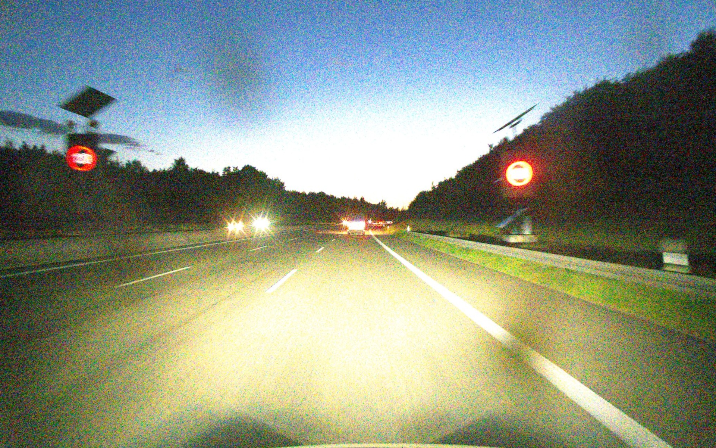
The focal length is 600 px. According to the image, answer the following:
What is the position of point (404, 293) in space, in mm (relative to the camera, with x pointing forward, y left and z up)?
(13357, -900, -1542)

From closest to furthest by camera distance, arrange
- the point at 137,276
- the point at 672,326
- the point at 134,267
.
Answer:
1. the point at 672,326
2. the point at 137,276
3. the point at 134,267

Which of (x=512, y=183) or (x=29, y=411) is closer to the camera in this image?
(x=29, y=411)

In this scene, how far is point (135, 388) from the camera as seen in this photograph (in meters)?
5.46

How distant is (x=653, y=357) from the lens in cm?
720

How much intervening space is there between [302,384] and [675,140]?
27.7 m

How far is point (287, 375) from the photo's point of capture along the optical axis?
239 inches

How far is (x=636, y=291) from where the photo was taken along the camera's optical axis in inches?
470

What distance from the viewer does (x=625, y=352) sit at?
7344 millimetres

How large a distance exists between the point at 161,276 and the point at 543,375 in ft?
41.7

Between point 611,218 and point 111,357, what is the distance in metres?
21.5

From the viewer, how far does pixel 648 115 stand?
120 ft

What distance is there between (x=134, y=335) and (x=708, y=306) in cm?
827

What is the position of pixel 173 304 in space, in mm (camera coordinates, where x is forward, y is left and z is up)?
(11072, 3497, -1462)

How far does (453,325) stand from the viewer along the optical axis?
9.19 m

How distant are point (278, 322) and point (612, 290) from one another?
7.36 m

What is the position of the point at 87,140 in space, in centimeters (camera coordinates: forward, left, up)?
(2540, 1167, 321)

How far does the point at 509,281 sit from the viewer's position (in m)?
16.4

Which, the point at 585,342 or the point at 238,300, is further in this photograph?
the point at 238,300

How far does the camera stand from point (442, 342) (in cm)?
785

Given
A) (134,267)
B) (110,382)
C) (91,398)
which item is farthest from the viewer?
(134,267)

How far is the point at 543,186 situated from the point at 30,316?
122ft

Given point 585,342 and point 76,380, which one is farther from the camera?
point 585,342
